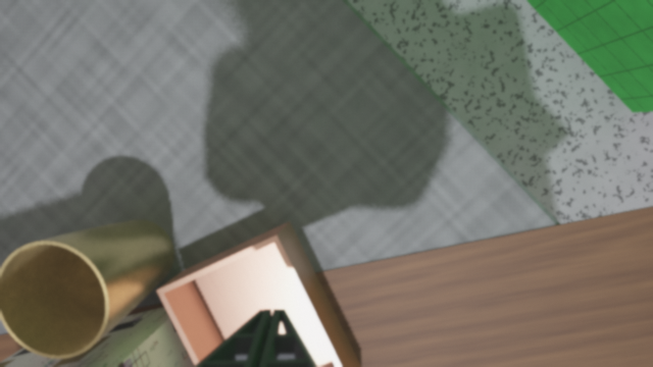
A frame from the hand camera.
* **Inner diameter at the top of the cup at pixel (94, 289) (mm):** 43
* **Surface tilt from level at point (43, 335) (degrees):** 88
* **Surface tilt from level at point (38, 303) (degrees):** 87
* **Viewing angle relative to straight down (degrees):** 9
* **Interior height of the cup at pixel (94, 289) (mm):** 65
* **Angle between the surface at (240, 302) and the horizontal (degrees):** 0
